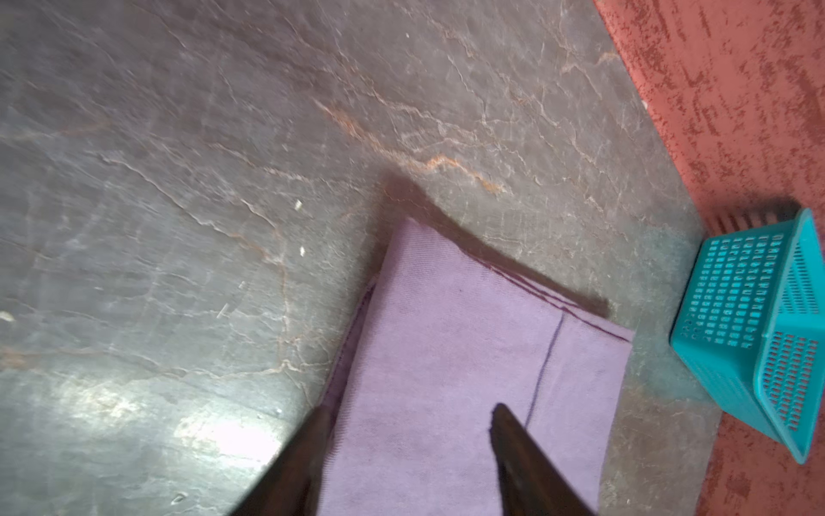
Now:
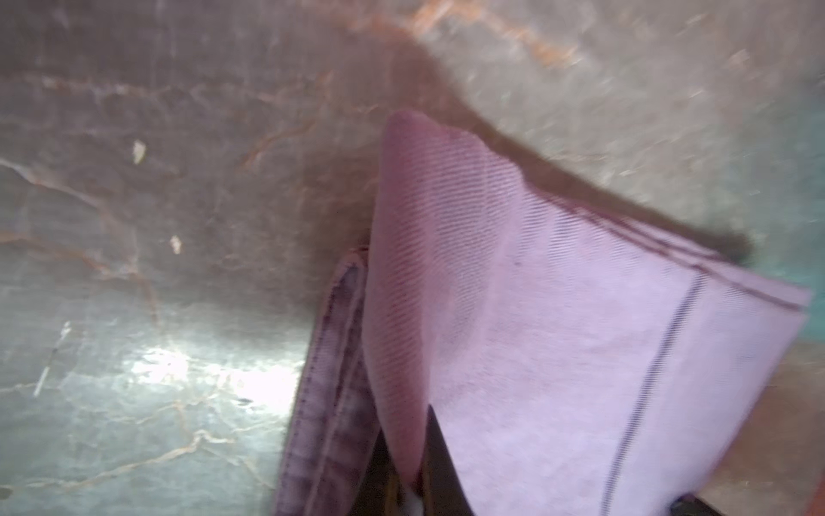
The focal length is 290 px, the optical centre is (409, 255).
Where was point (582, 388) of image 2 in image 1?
[501, 370]
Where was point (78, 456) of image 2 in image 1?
[223, 360]
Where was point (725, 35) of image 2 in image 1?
[582, 188]
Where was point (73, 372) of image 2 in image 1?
[237, 309]
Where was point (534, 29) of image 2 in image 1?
[483, 174]
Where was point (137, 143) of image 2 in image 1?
[298, 201]
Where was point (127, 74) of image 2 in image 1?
[303, 171]
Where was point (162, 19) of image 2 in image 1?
[323, 152]
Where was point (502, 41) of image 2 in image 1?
[467, 177]
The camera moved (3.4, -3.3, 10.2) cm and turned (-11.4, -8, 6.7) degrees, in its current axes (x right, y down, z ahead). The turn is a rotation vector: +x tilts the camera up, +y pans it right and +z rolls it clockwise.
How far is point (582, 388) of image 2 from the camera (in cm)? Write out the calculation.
Match in image 1: (501, 370)
Lens distortion: small, but non-square pixels can throw off triangulation
Depth ≈ 14.9 cm
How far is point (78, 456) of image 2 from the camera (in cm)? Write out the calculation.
Match in image 1: (223, 360)
Lens distortion: small, but non-square pixels can throw off triangulation
Depth ≈ 10.2 cm
